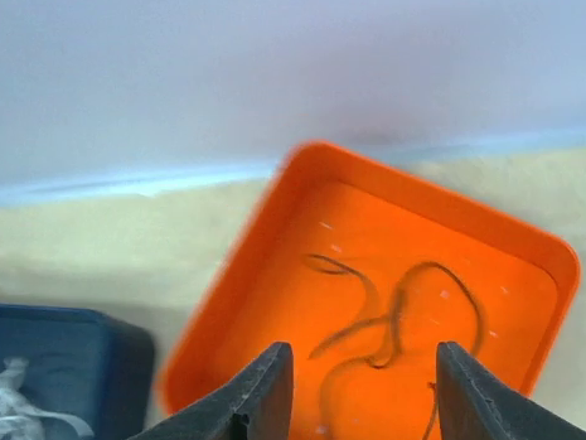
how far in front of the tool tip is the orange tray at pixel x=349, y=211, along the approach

196 mm.

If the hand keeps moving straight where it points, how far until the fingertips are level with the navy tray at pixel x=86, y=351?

118 mm.

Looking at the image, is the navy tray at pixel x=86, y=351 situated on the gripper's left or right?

Left.

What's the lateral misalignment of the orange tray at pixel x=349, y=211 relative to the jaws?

Left 12 mm.

